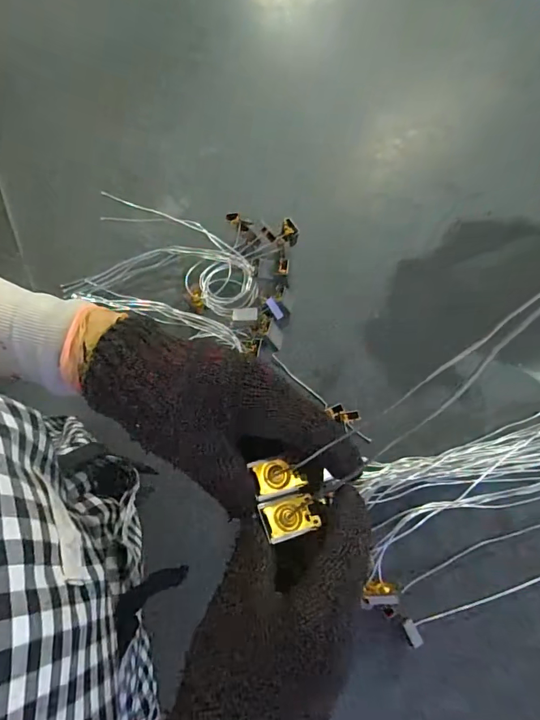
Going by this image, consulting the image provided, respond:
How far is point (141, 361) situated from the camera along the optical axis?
0.831 feet

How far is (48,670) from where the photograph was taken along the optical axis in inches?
7.49

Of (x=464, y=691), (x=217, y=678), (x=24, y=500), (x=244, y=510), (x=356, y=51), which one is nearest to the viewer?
(x=24, y=500)

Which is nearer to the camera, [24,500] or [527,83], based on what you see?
[24,500]

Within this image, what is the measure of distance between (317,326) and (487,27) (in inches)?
23.29

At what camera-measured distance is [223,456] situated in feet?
0.88

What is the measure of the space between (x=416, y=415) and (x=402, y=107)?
48.9 cm

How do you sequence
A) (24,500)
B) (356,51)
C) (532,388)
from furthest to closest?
(356,51) → (532,388) → (24,500)

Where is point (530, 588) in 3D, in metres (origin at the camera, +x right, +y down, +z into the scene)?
(0.292, 0.257, 0.505)

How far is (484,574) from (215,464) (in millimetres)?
400

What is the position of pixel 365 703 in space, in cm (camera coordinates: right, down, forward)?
(9.9, 35.8, 46.8)

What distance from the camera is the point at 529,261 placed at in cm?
61.7

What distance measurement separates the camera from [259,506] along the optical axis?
284 mm

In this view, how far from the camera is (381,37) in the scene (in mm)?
802

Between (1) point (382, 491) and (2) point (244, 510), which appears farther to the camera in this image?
(1) point (382, 491)

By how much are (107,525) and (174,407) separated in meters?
0.20

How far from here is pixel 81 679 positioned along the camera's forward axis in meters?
0.22

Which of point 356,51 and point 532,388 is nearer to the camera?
point 532,388

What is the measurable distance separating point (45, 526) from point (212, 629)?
4.21 inches

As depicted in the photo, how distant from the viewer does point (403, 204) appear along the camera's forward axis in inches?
26.05

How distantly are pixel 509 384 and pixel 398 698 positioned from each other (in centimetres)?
38.5

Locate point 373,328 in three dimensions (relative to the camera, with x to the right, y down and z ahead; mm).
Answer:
(144, -45, 626)

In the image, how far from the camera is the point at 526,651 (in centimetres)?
48.6
